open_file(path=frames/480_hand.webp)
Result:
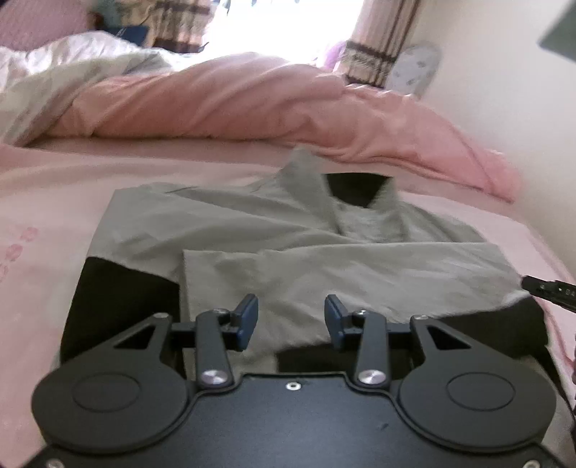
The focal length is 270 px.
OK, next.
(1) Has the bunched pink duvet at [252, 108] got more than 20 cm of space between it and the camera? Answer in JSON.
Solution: {"result": true}
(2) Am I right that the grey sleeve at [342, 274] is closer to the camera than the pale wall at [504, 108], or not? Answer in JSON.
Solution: {"result": true}
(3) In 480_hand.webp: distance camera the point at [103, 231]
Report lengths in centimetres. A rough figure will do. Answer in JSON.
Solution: {"result_cm": 19}
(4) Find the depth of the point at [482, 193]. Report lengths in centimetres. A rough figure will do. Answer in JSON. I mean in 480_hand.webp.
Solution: {"result_cm": 70}
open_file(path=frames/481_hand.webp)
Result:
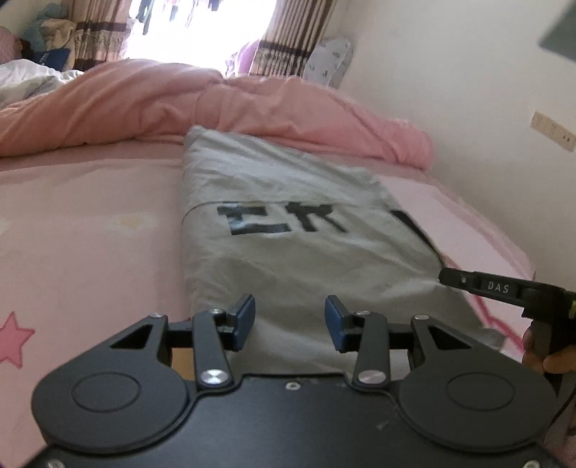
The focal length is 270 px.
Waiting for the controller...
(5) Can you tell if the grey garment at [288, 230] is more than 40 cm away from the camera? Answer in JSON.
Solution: {"result": false}
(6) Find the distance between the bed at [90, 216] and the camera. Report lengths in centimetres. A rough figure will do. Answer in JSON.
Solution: {"result_cm": 22}
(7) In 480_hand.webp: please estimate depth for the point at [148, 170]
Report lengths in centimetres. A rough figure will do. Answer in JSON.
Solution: {"result_cm": 31}
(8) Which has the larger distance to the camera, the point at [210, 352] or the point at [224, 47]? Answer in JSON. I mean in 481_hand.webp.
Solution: {"result": "point at [224, 47]"}
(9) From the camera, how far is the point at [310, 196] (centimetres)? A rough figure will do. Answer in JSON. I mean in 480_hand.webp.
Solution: {"result_cm": 31}
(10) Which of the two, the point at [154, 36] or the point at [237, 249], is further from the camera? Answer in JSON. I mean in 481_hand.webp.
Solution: {"result": "point at [154, 36]"}
